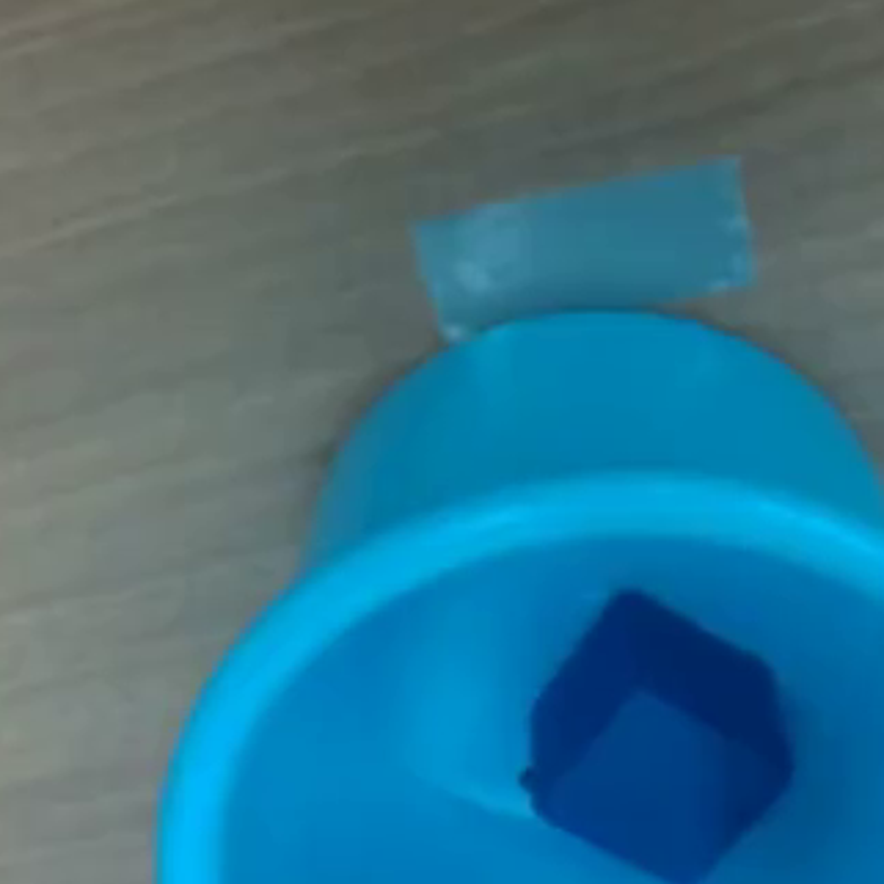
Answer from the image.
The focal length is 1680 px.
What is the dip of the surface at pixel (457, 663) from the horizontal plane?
7°
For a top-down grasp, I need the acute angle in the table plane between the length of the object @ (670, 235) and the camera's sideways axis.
11°
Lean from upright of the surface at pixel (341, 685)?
16°
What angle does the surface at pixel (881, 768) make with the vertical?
5°
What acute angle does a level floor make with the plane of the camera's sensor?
25°
